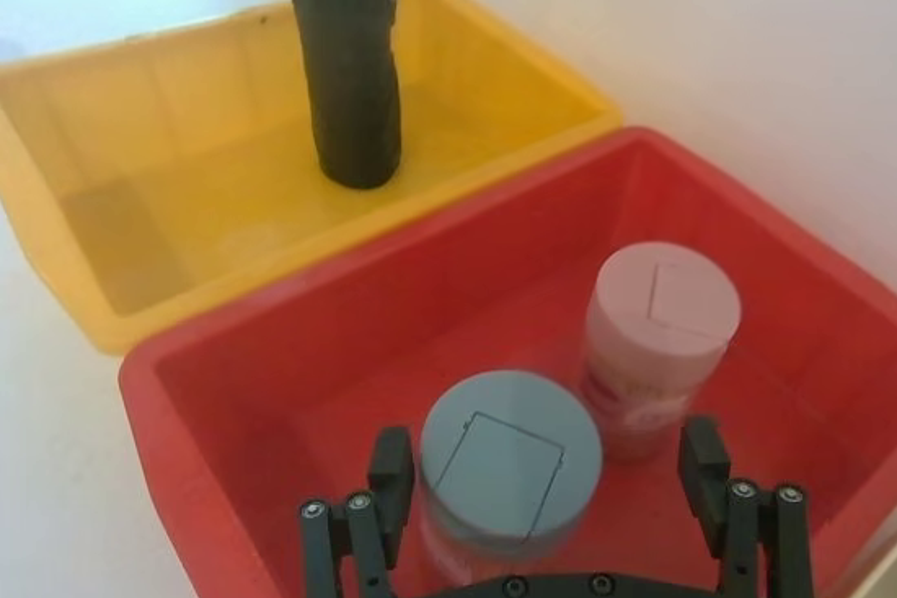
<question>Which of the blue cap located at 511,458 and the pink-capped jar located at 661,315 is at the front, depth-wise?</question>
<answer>the blue cap</answer>
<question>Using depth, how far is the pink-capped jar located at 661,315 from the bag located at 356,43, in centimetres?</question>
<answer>17.9 centimetres</answer>
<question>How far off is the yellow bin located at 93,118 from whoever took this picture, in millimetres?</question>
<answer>304 millimetres</answer>
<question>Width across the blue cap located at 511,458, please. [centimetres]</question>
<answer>4.7 centimetres</answer>
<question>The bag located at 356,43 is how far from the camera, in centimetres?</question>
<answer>27.8 centimetres</answer>
